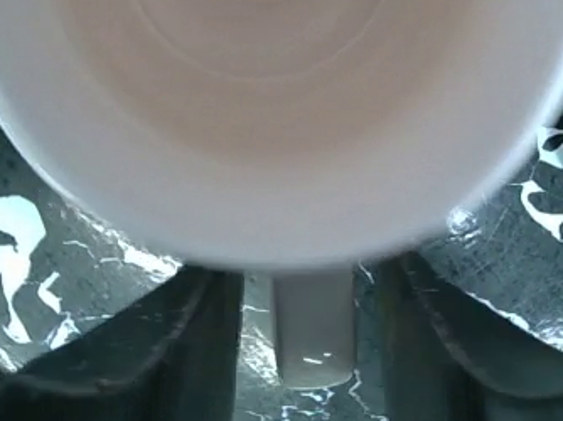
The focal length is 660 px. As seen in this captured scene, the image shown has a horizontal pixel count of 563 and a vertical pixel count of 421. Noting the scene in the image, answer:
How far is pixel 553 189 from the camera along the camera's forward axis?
0.650ft

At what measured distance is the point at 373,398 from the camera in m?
0.227

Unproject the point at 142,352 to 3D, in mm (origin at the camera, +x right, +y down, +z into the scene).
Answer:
(-17, 17, 83)

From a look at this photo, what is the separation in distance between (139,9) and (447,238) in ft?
0.374

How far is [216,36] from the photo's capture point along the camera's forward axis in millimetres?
163

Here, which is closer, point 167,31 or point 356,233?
point 356,233

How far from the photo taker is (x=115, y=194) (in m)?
0.107

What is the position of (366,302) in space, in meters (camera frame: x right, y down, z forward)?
(0.027, 0.029, 0.210)

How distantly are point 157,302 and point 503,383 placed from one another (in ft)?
0.183

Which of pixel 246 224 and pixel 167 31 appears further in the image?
pixel 167 31

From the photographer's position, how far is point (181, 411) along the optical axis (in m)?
0.082

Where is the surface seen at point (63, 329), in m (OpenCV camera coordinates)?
(-0.067, 0.036, 0.210)

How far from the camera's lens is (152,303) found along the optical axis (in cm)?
10.0

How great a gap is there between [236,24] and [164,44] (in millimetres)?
21

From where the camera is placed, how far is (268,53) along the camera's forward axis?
164mm

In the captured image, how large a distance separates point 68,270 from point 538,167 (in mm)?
145

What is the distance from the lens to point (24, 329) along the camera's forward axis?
0.688ft

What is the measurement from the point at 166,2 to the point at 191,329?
3.76 inches

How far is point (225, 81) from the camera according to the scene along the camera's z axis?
15.5cm

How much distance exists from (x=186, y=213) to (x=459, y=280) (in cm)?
12.6
